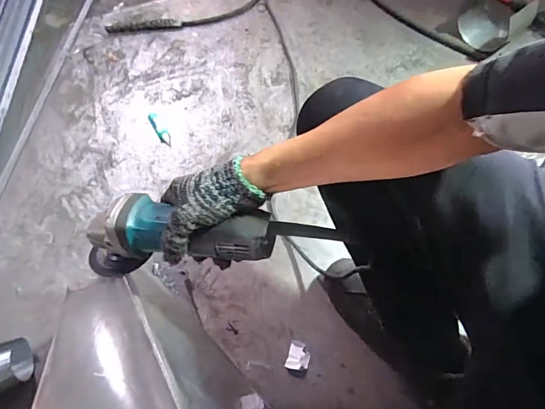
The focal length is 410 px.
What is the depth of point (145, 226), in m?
0.487
